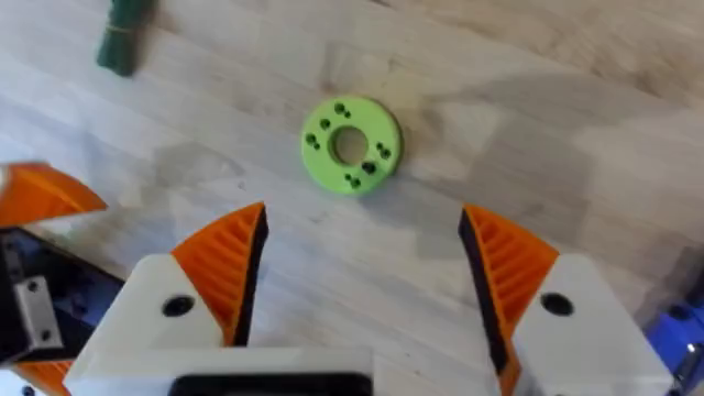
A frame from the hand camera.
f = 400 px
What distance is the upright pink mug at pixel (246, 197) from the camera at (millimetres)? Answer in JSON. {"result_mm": null}
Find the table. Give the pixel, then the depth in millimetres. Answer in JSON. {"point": [363, 215], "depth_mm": 384}
